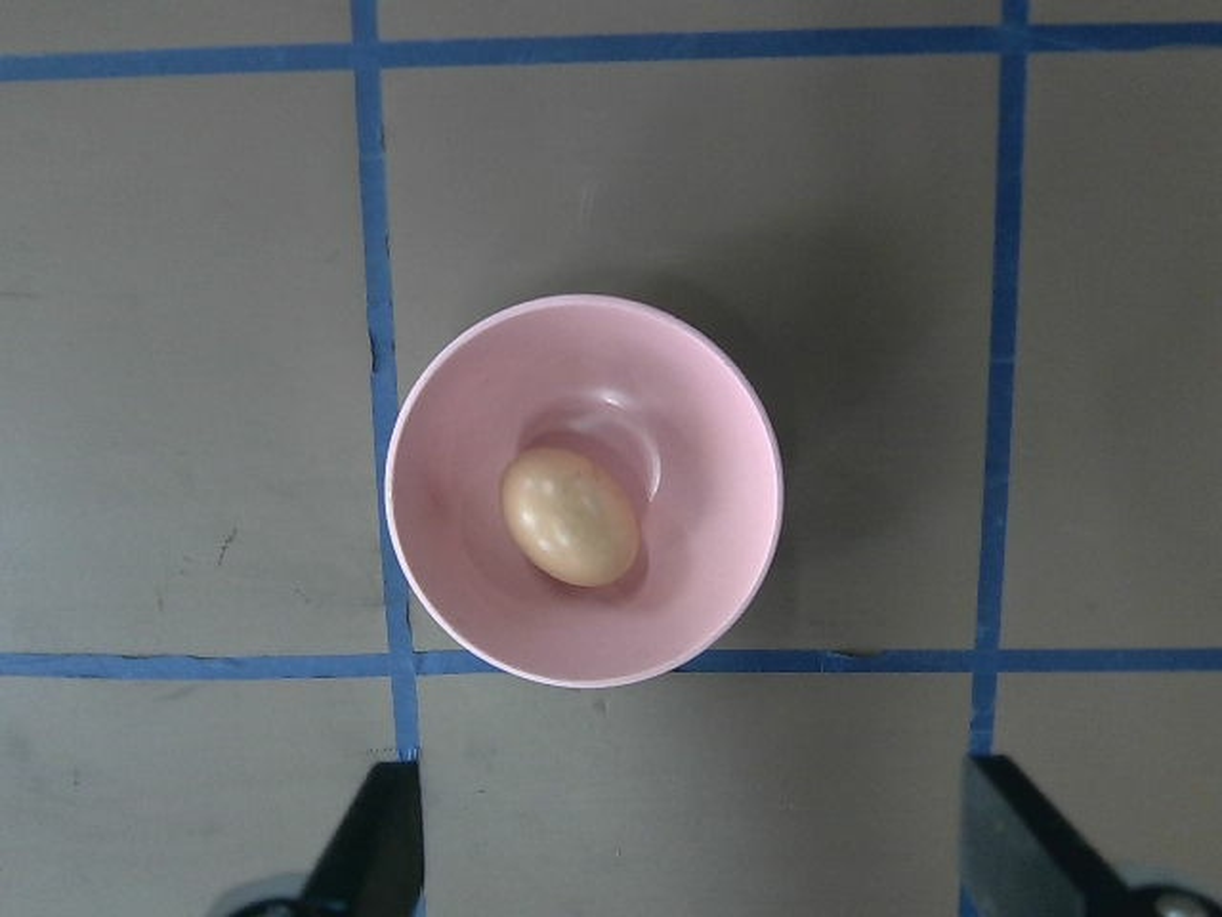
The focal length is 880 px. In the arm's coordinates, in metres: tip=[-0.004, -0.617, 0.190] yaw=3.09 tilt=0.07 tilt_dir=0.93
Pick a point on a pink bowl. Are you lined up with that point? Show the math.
Pink bowl: pixel (604, 377)
Going straight down, the gripper lands at: (666, 532)
Error right in the image ~ -0.023 m
Error up in the image ~ 0.060 m
Image right, in the arm's axes = (cos(yaw), sin(yaw)) = (cos(3.09), sin(3.09)) = (-0.999, 0.052)
Image up, in the arm's axes = (-sin(yaw), cos(yaw)) = (-0.052, -0.999)
Move = error right * image right + error up * image up = -0.023 * (-0.999, 0.052) + 0.060 * (-0.052, -0.999) = (0.020, -0.061) m
Goal = tip + move = (-0.004, -0.617) + (0.020, -0.061) = (0.016, -0.678) m
Length of the move = sqrt(0.020**2 + (-0.061)**2) = 0.064 m
Lined up (within 0.02 m)? 0.064 >= 0.02, so no
